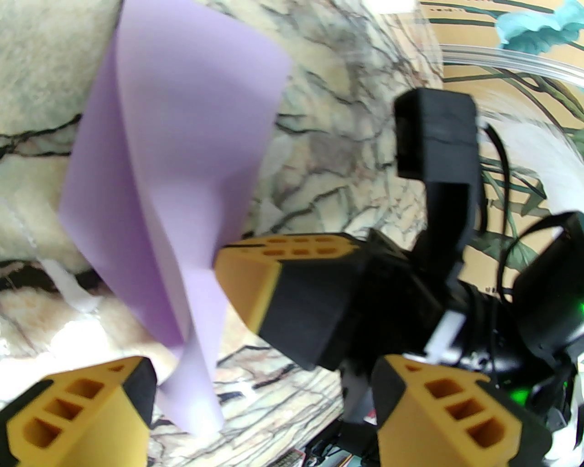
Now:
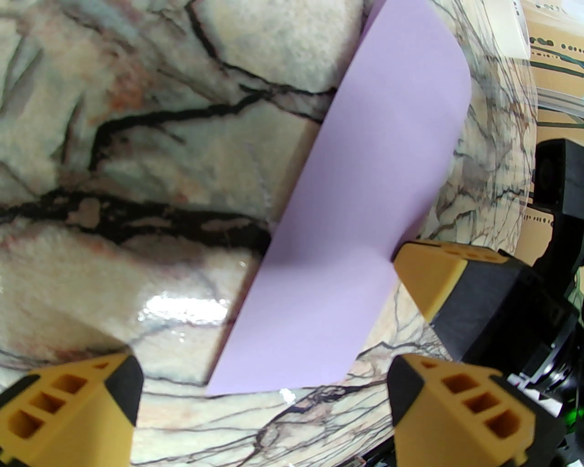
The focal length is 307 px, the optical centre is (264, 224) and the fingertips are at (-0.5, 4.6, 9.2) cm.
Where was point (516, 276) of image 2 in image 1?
[361, 270]
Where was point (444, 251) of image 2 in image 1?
[263, 251]
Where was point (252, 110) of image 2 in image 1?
[1, 167]
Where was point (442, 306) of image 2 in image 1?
[264, 316]
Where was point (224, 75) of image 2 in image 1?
out of view
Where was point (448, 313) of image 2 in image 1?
[276, 322]
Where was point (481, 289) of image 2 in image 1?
[313, 292]
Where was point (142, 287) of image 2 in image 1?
out of view
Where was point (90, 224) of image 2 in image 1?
out of view
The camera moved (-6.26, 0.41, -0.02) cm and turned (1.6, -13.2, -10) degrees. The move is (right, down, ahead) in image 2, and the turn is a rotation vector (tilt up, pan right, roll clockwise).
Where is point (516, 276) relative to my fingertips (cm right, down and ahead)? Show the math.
Same point in image 1: (361, 270)
Lens distortion: too large to triangulate
Estimated depth ≈ 10.3 cm
Right of the camera ≈ 12.0 cm
Down from the camera ≈ 2.5 cm
Offset = (right, down, depth) - fingertips = (12.0, 2.5, 10.3) - (-0.5, 4.6, 9.2) = (12.5, -2.1, 1.1) cm
Is that point where the fingertips would close? no
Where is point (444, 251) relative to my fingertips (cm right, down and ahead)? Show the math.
Same point in image 1: (263, 251)
Lens distortion: too large to triangulate
Estimated depth ≈ 13.0 cm
Right of the camera ≈ 8.9 cm
Down from the camera ≈ 1.3 cm
Offset = (right, down, depth) - fingertips = (8.9, 1.3, 13.0) - (-0.5, 4.6, 9.2) = (9.4, -3.3, 3.8) cm
Is that point where the fingertips would close? no
